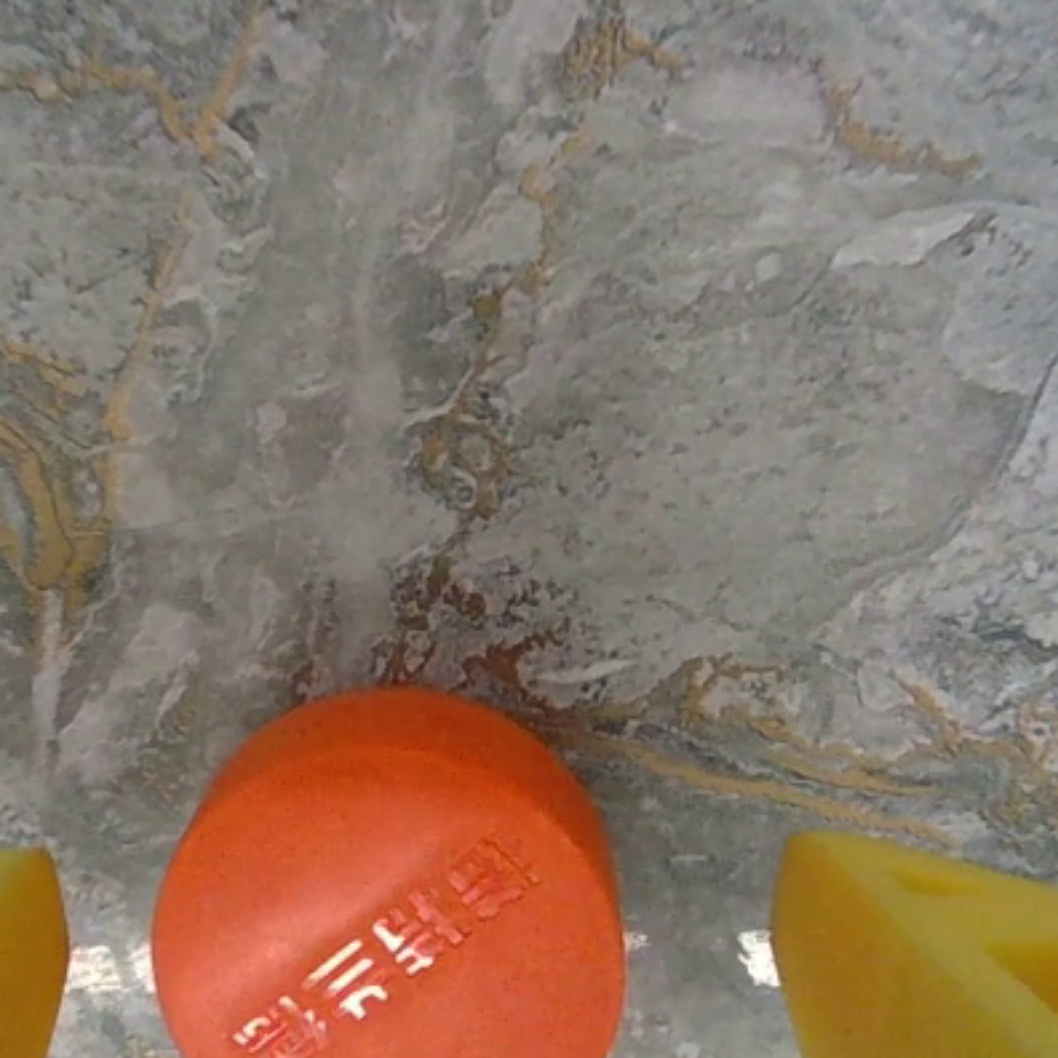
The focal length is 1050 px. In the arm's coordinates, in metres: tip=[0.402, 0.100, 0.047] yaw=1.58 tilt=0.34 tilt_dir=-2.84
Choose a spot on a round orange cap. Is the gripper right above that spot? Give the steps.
Round orange cap: pixel (388, 920)
Going straight down, the gripper lands at: (429, 833)
Offset right in the picture ~ -0.005 m
Offset up in the picture ~ -0.010 m
Picture right, in the arm's axes = (cos(yaw), sin(yaw)) = (cos(1.58), sin(1.58)) = (-0.009, 1.000)
Picture up, in the arm's axes = (-sin(yaw), cos(yaw)) = (-1.000, -0.009)
Move = offset right * picture right + offset up * picture up = -0.005 * (-0.009, 1.000) + (-0.010) * (-1.000, -0.009) = (0.010, -0.005) m
Goal = tip + move = (0.402, 0.100) + (0.010, -0.005) = (0.412, 0.095) m
Distance to move = sqrt(0.010**2 + (-0.005)**2) = 0.011 m
Lined up (within 0.02 m)? 0.011 < 0.02, so yes
